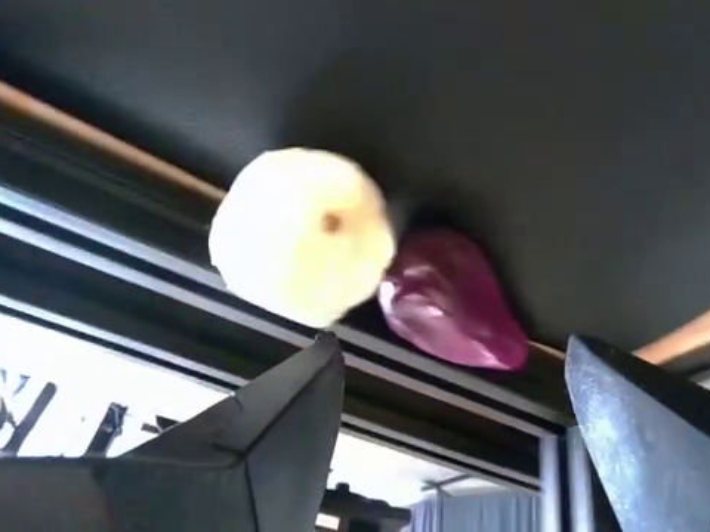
the garlic bulb est. width (millimetres): 39
the garlic bulb camera range (millimetres): 103
camera range to the eggplant (millimetres): 126
